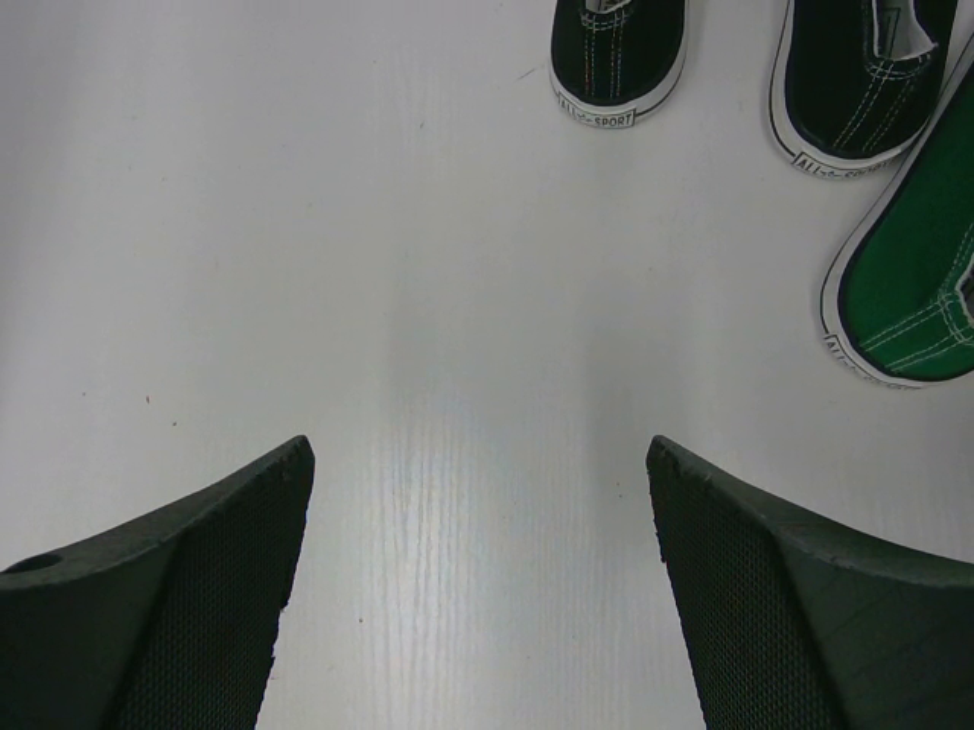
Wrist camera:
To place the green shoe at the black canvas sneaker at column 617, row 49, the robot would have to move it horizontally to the left in the image.
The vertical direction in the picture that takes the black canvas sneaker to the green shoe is down.
